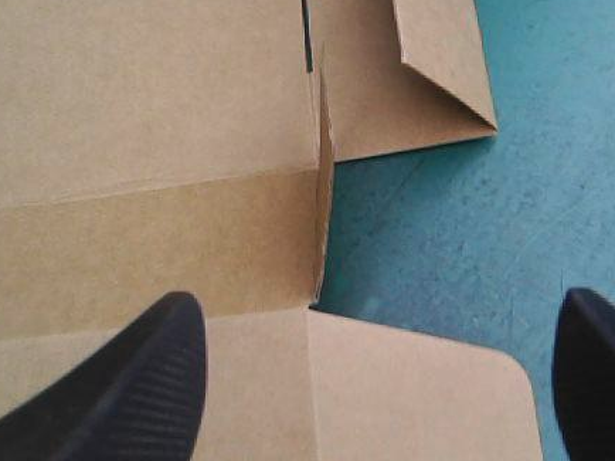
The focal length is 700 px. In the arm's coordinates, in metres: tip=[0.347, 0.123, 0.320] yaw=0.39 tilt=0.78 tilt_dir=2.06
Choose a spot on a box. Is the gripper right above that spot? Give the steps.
Box: at (145, 40)
Where the gripper would land: (407, 419)
Gap right in the image: about -0.168 m
Gap up in the image: about 0.226 m
Image right, in the arm's axes = (cos(yaw), sin(yaw)) = (cos(0.39), sin(0.39)) = (0.925, 0.380)
Image up, in the arm's axes = (-sin(yaw), cos(yaw)) = (-0.380, 0.925)
Move = gap right * image right + gap up * image up = -0.168 * (0.925, 0.380) + 0.226 * (-0.380, 0.925) = (-0.241, 0.145) m
Target = tip + move = (0.347, 0.123) + (-0.241, 0.145) = (0.106, 0.268) m
Length of the move = sqrt((-0.241)^2 + 0.145^2) = 0.281 m
Lined up (within 0.02 m)? 0.281 >= 0.02, so no
